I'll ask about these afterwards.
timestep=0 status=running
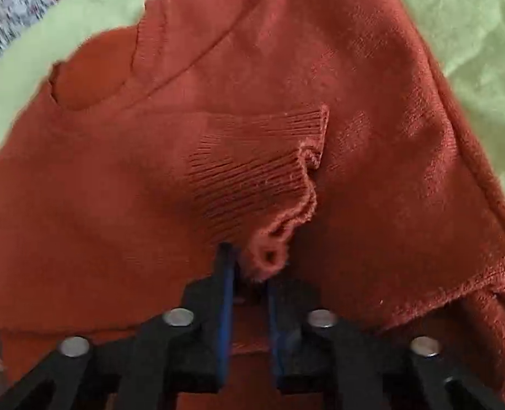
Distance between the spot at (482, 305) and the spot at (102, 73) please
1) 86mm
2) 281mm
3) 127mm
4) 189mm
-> 2) 281mm
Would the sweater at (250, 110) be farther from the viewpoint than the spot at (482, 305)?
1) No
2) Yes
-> 2) Yes
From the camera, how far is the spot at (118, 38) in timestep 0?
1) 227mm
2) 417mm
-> 1) 227mm
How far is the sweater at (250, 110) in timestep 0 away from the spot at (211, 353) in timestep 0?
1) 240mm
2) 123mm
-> 2) 123mm
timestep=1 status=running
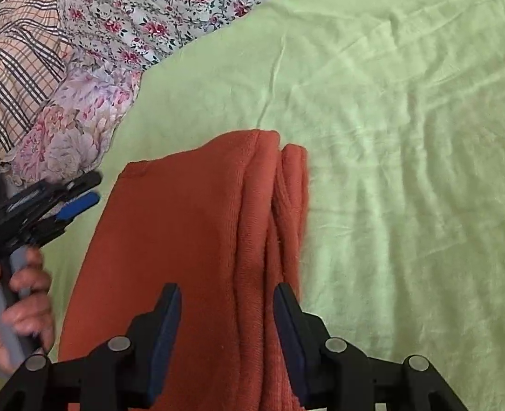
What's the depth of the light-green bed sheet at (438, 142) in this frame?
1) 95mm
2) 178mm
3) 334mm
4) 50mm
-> 2) 178mm
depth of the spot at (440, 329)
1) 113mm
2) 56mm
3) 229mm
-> 1) 113mm
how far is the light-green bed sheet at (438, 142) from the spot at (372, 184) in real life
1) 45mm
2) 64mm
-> 2) 64mm
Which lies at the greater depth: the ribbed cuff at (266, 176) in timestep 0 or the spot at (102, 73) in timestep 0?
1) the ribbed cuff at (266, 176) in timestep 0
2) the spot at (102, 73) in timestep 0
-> 2) the spot at (102, 73) in timestep 0
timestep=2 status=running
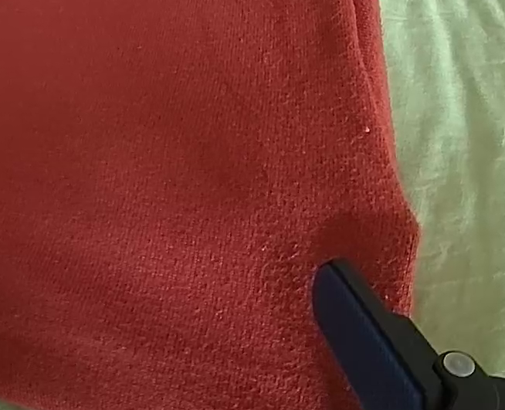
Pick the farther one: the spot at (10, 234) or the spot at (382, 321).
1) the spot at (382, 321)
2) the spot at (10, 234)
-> 2) the spot at (10, 234)
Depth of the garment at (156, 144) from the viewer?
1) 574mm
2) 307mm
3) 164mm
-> 3) 164mm
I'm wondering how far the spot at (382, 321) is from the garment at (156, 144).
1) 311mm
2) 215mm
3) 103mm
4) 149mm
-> 3) 103mm
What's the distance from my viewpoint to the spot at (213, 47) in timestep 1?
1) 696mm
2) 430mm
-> 2) 430mm
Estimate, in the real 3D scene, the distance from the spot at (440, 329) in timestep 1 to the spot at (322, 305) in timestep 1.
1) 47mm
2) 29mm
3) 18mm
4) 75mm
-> 4) 75mm
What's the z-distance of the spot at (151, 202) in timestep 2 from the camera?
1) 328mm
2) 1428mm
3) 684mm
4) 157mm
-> 4) 157mm
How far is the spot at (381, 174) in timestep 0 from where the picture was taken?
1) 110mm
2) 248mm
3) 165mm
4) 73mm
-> 1) 110mm
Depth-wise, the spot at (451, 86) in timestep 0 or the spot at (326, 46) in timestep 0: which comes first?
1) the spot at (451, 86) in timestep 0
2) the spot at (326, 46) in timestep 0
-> 1) the spot at (451, 86) in timestep 0
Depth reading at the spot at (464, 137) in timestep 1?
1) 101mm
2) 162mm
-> 2) 162mm
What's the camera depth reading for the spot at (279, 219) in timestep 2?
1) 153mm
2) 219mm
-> 1) 153mm
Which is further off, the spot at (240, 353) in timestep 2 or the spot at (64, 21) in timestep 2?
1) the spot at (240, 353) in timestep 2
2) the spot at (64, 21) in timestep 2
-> 2) the spot at (64, 21) in timestep 2
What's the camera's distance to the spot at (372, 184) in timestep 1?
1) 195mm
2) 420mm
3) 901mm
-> 1) 195mm
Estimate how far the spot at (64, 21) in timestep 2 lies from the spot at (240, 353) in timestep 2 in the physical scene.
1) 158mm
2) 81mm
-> 1) 158mm
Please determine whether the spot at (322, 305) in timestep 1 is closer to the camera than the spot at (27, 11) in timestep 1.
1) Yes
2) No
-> 1) Yes
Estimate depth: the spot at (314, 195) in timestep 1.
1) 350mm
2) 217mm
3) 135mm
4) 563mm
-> 2) 217mm
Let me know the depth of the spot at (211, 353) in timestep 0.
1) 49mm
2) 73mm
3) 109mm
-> 2) 73mm
